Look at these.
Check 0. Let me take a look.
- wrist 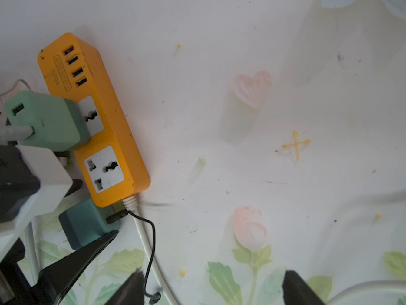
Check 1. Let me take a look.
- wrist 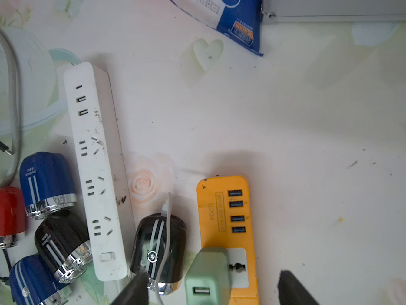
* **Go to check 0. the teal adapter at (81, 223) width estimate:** 3.8 cm
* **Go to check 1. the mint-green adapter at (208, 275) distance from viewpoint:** 14.7 cm
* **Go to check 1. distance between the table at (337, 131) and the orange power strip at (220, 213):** 13.8 cm
